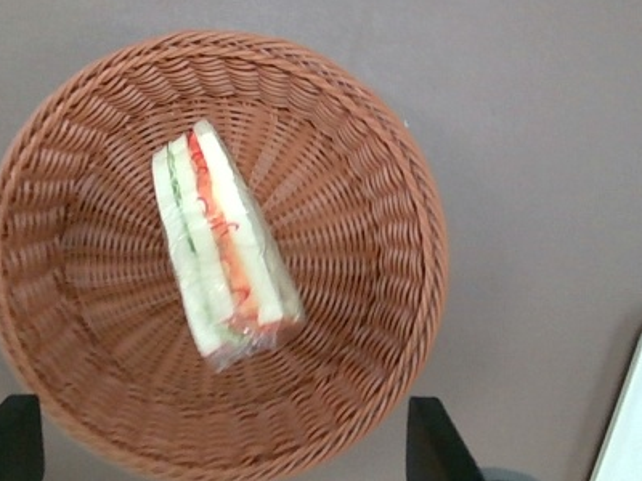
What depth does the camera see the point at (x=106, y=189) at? 16.4in
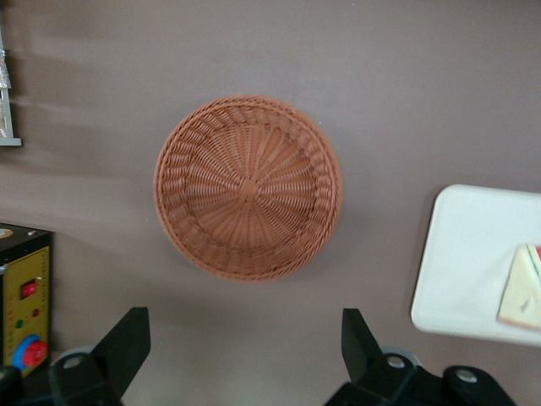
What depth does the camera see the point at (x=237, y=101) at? 18.9in
